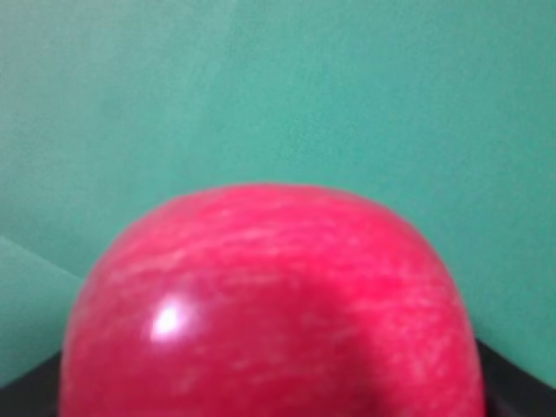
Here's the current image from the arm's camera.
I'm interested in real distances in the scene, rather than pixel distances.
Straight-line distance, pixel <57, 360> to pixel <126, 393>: 1in.
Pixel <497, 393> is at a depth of 3in.
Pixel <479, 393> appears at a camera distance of 3in.
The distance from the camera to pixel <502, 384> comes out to 3in.
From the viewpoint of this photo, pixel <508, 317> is 5in away.
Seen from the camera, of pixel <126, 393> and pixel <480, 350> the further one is pixel <480, 350>.
